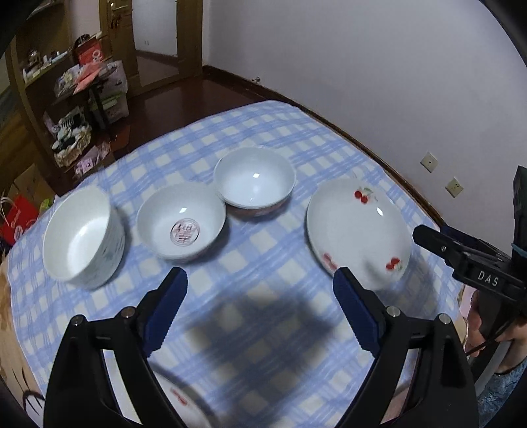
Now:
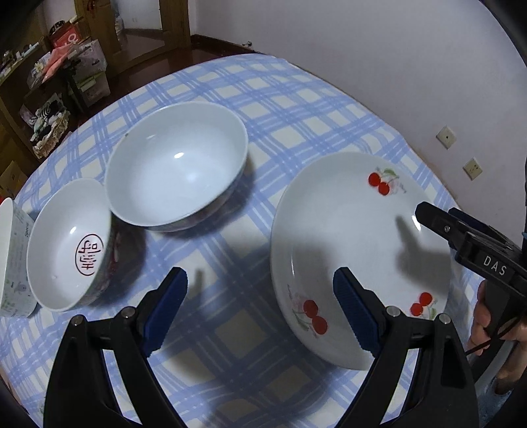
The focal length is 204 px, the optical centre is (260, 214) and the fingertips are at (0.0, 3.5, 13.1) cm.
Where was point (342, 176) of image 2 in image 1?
[339, 192]
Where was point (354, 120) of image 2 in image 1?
[347, 157]
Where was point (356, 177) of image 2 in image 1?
[347, 194]
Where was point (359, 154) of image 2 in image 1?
[349, 179]
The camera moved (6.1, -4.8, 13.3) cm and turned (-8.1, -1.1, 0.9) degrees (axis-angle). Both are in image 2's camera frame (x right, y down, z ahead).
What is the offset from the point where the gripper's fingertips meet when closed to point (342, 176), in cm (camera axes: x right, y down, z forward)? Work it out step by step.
Match in image 1: (339, 192)
Lens distortion: small
Without the rotation = (339, 192) rotated by (8.1, 1.1, -0.9) degrees = (345, 161)
Shift in y = 161 − 176 = -15 px
Pixels from centre = 161 − 214 = -53 px
Depth = (focal length × move down − pixels from centre × move ahead) / shift = (204 × (-4.8) − (-53) × 13.3) / (-15) = (-979.2 − (-704.9)) / (-15) = -274.3 / (-15) = 18.3 cm
Right of the camera ≈ 7.9 cm
Down from the camera ≈ -3.7 cm
From the fingertips = (right, down, depth) − fingertips = (7.9, -3.7, 18.3) − (0.0, 3.5, 13.1) = (7.9, -7.2, 5.2) cm
If I closed now, would that point be between the fingertips? no
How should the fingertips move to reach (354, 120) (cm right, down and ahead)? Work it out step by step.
Match in image 1: (347, 157)
Lens distortion: too large to triangulate
Estimated depth ≈ 24.4 cm
Right of the camera ≈ 13.4 cm
Down from the camera ≈ -13.4 cm
From the fingertips = (right, down, depth) − fingertips = (13.4, -13.4, 24.4) − (0.0, 3.5, 13.1) = (13.4, -16.9, 11.3) cm
If I closed now, would that point be between the fingertips? no
